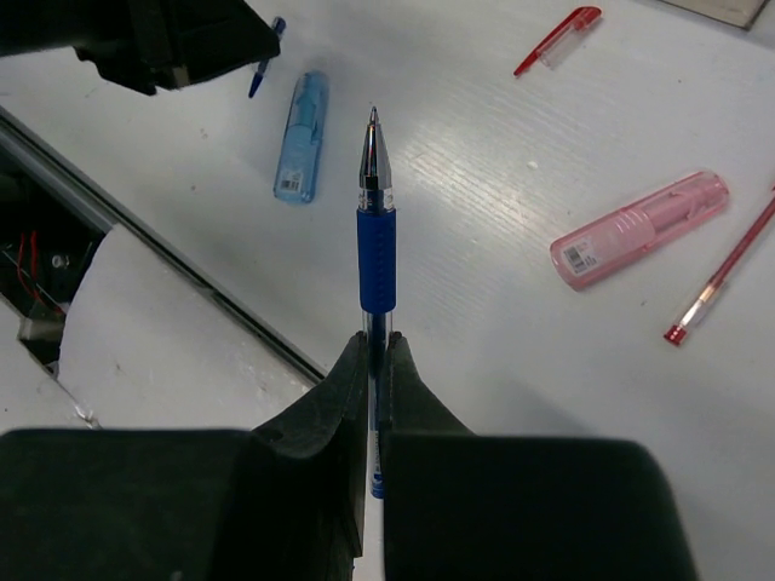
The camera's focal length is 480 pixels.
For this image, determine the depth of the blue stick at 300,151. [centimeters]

Approximately 29.9 cm

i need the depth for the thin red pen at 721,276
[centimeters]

Approximately 22.4 cm

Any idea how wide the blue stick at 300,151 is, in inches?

Approximately 1.0 in

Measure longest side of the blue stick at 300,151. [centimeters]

Approximately 8.6 cm

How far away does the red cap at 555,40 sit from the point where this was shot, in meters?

Approximately 0.256 m

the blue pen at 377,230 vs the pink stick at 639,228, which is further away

The pink stick

